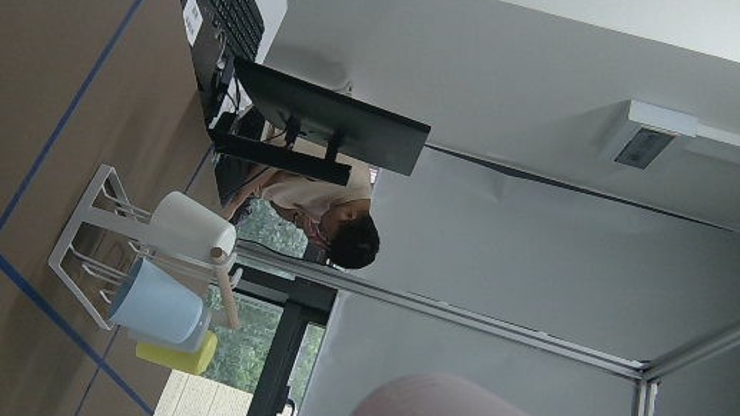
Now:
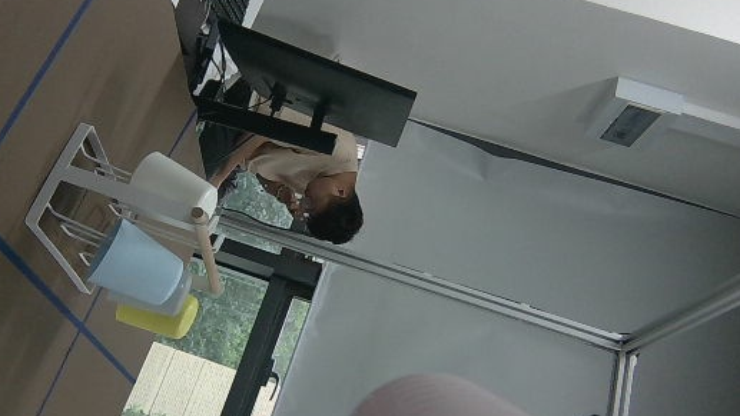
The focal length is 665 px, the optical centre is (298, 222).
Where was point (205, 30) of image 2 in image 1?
[220, 65]
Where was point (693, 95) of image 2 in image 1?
[707, 116]
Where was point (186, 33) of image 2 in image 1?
[203, 69]
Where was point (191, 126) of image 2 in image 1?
[207, 160]
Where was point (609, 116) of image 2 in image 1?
[622, 139]
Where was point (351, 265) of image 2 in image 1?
[365, 293]
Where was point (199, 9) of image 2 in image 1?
[215, 46]
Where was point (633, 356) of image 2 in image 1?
[654, 385]
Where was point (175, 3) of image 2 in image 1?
[192, 43]
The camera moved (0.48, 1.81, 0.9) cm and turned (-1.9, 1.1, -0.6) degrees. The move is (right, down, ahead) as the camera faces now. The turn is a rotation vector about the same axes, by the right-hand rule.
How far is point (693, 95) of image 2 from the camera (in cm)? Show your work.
Match in image 1: (707, 116)
Lens distortion: small
Without the rotation = (707, 116) rotated by (1.9, -1.1, 0.6) degrees = (693, 99)
Parallax in y = 99 − 95 = 4 px, too small to triangulate
Depth by eye ≈ 240.2 cm
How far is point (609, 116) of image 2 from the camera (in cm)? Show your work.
Match in image 1: (622, 139)
Lens distortion: small
Without the rotation = (622, 139) rotated by (1.9, -1.1, 0.6) degrees = (609, 121)
Parallax in y = 121 − 116 = 5 px, too small to triangulate
Depth by eye ≈ 252.3 cm
